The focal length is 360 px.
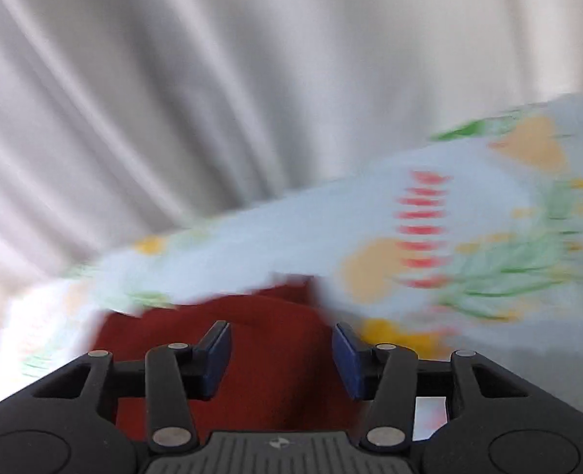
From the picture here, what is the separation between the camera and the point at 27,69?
0.308 metres

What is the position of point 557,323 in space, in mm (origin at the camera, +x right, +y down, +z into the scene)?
(157, 49, 167)

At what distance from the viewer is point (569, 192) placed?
208 mm

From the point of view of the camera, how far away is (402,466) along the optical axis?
4.8cm

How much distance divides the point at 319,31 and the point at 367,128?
121 millimetres

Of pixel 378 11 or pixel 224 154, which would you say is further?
pixel 224 154

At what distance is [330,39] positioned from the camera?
1.001 feet

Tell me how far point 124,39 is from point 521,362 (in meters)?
0.418

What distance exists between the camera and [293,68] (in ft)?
1.084

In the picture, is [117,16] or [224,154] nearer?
[117,16]

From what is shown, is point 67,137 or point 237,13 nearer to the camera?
point 237,13

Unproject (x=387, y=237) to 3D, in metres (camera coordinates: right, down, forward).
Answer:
(0.076, 0.000, 0.283)

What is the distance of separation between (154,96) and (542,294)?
1.260 ft

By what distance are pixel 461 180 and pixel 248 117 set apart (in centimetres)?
22.7

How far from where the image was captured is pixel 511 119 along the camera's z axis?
0.300m

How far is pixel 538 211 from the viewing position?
219 millimetres

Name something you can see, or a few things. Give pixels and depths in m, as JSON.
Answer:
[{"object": "floral sheet", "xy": [470, 232], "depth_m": 0.245}, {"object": "curtain", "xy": [178, 85], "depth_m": 0.353}]

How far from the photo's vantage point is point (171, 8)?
0.293 meters
